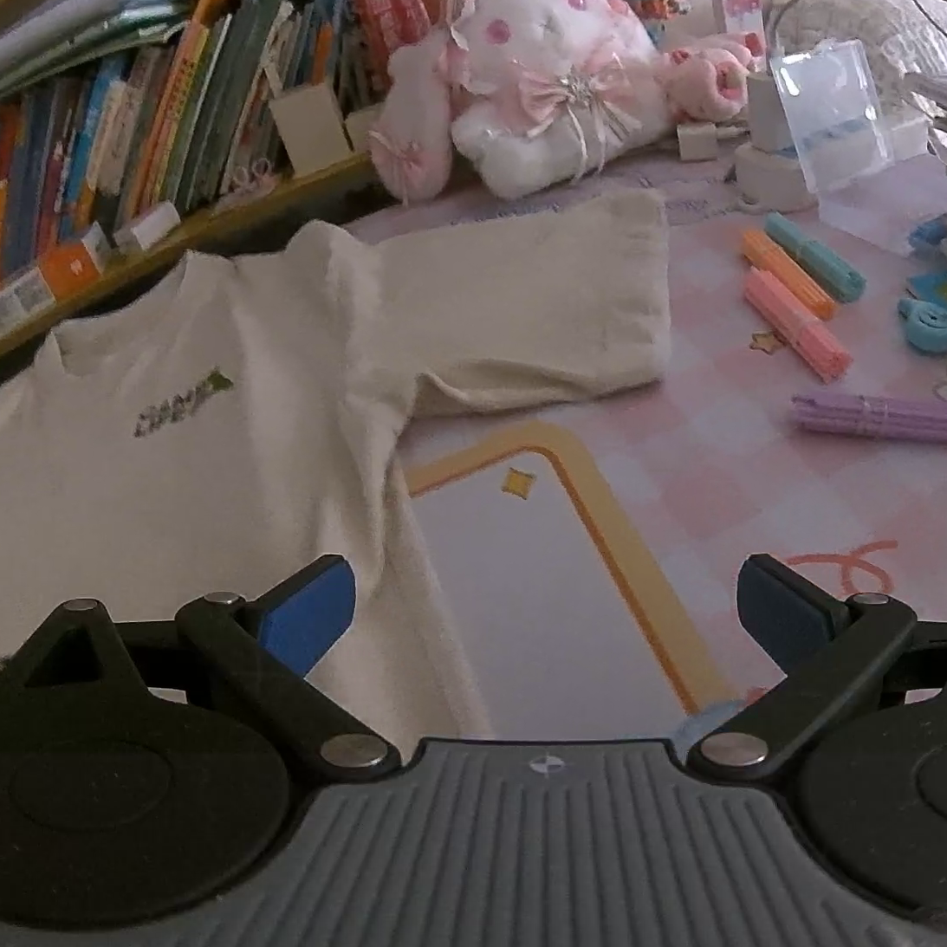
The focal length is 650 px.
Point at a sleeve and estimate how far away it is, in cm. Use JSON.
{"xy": [528, 299], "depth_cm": 33.6}
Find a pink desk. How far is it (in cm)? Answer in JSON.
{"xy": [894, 515], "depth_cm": 19.4}
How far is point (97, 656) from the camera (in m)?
0.063
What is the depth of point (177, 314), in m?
0.425
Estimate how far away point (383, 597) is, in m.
0.207
